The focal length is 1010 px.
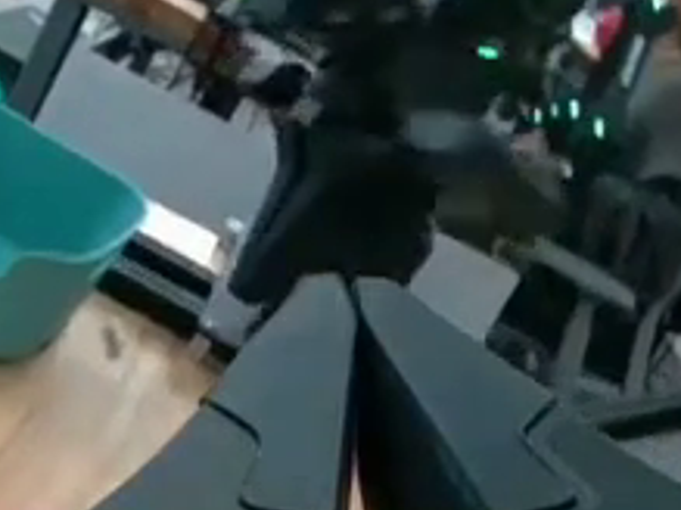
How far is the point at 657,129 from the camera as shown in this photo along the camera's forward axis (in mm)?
1952

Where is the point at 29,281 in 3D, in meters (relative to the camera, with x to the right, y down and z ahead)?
(-0.159, 0.013, 0.506)

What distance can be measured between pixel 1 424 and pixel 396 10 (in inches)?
11.23

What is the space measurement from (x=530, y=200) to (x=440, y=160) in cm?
3.9

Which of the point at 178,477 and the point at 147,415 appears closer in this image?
the point at 178,477

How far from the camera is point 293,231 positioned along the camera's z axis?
0.406 meters

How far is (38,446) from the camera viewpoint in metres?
0.499

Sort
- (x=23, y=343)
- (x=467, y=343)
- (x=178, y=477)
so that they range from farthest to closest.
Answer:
(x=23, y=343), (x=467, y=343), (x=178, y=477)

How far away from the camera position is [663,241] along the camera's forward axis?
78.20 inches

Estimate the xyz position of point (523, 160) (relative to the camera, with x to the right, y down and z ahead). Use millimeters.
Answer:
(66, -35, 370)

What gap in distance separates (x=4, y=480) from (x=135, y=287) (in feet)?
0.715

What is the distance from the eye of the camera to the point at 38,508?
46.2 cm

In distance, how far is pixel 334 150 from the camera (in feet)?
1.301

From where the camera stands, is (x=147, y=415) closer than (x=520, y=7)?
No

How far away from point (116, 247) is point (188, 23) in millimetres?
1167

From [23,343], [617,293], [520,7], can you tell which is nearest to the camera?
[520,7]

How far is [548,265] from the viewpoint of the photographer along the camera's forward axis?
2012 millimetres

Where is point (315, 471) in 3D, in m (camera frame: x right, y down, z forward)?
(-0.002, 0.014, 0.066)

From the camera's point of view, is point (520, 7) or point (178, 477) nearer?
point (178, 477)

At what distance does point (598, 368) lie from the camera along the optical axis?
217.8 centimetres

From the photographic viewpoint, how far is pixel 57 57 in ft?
5.556

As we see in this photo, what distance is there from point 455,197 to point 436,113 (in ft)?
0.113

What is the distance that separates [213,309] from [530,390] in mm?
600
